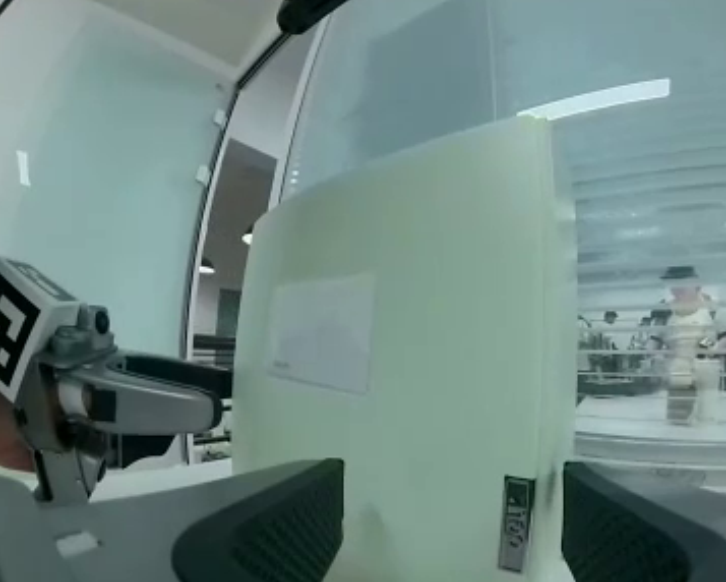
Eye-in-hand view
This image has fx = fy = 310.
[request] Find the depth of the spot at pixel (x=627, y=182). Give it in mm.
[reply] That's 241 millimetres.
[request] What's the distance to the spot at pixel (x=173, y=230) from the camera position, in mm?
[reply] 1386 millimetres or so.
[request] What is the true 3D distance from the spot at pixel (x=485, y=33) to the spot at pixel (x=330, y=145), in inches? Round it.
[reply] The distance is about 15 inches.
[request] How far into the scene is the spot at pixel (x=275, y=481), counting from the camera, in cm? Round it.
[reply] I'd say 7 centimetres.
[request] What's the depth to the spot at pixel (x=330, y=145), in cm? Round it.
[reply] I'd estimate 66 centimetres.
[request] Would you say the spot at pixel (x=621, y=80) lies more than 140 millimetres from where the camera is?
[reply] Yes.
